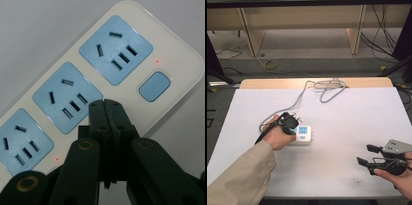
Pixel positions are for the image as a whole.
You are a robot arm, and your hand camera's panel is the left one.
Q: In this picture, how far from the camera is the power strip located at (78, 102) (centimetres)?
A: 11.5 cm from the camera.
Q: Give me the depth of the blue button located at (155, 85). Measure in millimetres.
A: About 110 mm from the camera.
